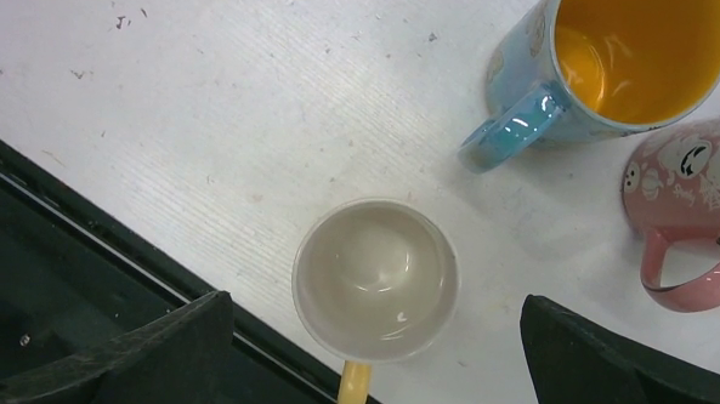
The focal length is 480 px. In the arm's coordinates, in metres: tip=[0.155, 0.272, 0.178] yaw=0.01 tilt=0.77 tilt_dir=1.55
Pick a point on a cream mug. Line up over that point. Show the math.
Cream mug: pixel (376, 279)
Spot straight below the gripper: (372, 244)
Gap right in the image: about 0.004 m
Gap up in the image: about -0.025 m
Image right, in the arm's axes = (cos(yaw), sin(yaw)) = (cos(0.01), sin(0.01)) = (1.000, 0.010)
Image up, in the arm's axes = (-sin(yaw), cos(yaw)) = (-0.010, 1.000)
Move = gap right * image right + gap up * image up = 0.004 * (1.000, 0.010) + (-0.025) * (-0.010, 1.000) = (0.004, -0.025) m
Goal = tip + move = (0.155, 0.272) + (0.004, -0.025) = (0.159, 0.247) m
Distance to move = sqrt(0.004^2 + (-0.025)^2) = 0.025 m
Already lined up (within 0.02 m)? 0.025 >= 0.02, so no
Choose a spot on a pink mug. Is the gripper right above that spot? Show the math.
Pink mug: pixel (716, 195)
Spot straight below the gripper: (372, 244)
Gap right in the image: about 0.169 m
Gap up in the image: about 0.034 m
Image right, in the arm's axes = (cos(yaw), sin(yaw)) = (cos(0.01), sin(0.01)) = (1.000, 0.010)
Image up, in the arm's axes = (-sin(yaw), cos(yaw)) = (-0.010, 1.000)
Move = gap right * image right + gap up * image up = 0.169 * (1.000, 0.010) + 0.034 * (-0.010, 1.000) = (0.169, 0.036) m
Goal = tip + move = (0.155, 0.272) + (0.169, 0.036) = (0.324, 0.308) m
Distance to move = sqrt(0.169^2 + 0.036^2) = 0.173 m
Lined up (within 0.02 m)? 0.173 >= 0.02, so no
